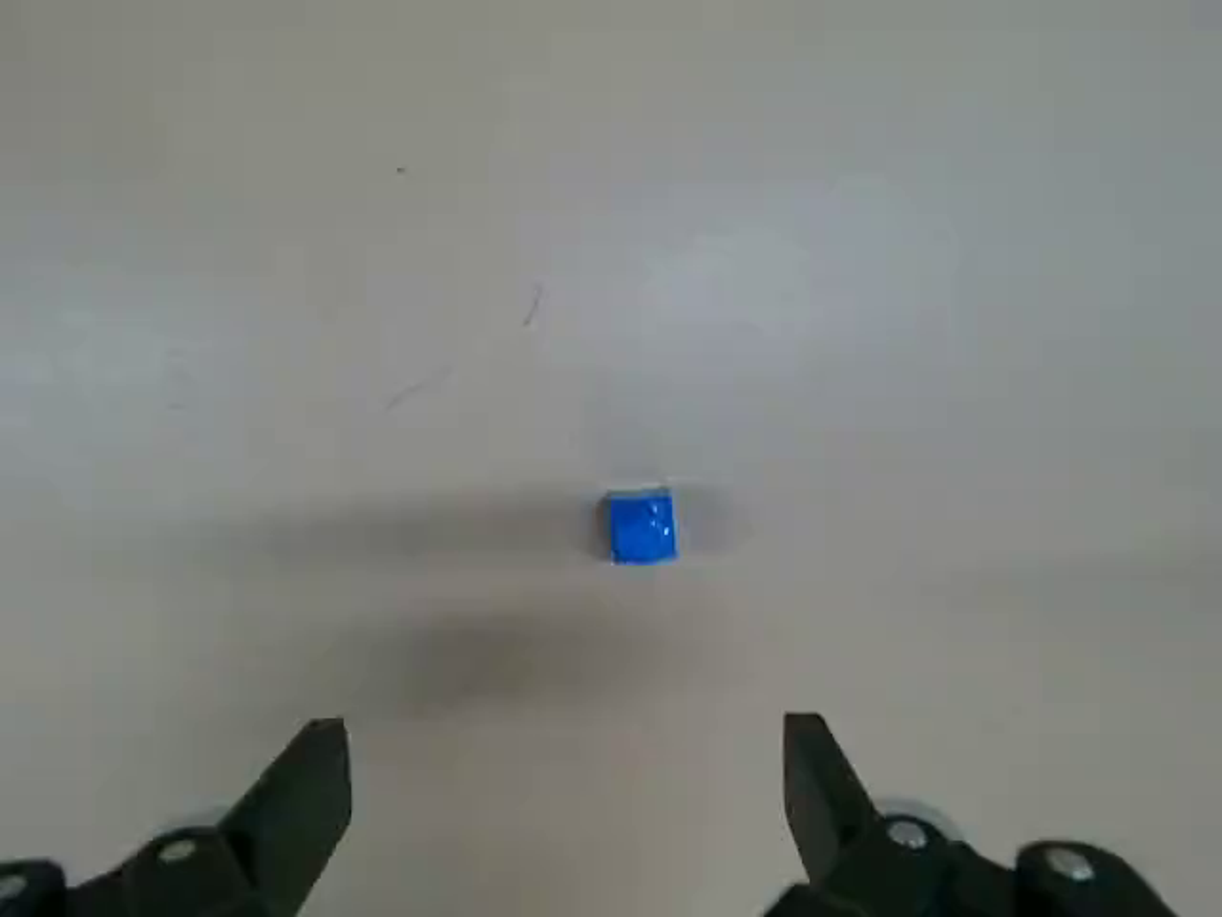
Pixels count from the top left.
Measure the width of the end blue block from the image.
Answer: It measures about 31 millimeters.
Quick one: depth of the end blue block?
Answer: Looks like 354 millimeters.
